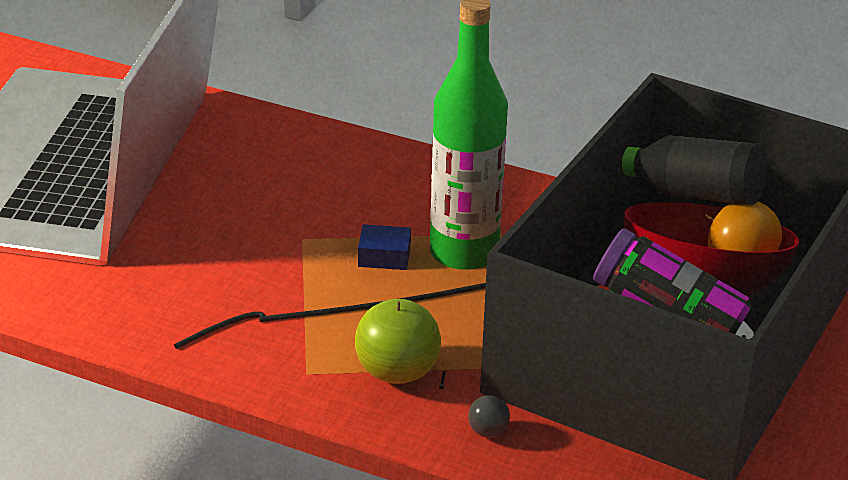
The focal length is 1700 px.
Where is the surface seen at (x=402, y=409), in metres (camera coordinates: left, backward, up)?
(0.021, -1.640, -0.163)

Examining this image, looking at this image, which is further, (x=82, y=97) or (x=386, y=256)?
(x=82, y=97)

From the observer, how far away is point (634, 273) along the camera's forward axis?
1.529 metres

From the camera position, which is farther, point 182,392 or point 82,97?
point 82,97

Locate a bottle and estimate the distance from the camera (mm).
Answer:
[468, 149], 1731 mm

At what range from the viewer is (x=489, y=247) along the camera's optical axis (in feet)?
5.957

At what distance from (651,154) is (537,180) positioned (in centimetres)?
26.8

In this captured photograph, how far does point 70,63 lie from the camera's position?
2.152 m

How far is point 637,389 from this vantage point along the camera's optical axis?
1555mm

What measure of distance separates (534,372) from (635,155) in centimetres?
27.0

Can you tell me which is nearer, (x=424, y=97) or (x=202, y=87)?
(x=202, y=87)

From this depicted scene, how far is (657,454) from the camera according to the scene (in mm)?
1585

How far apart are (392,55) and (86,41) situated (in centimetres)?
64.7

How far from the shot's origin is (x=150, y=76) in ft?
5.793

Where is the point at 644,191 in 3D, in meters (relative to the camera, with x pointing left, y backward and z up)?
(-0.248, -1.909, 0.054)

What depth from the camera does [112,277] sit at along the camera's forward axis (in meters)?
1.798

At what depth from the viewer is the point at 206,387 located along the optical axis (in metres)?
1.660

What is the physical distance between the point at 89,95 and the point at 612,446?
83.2cm
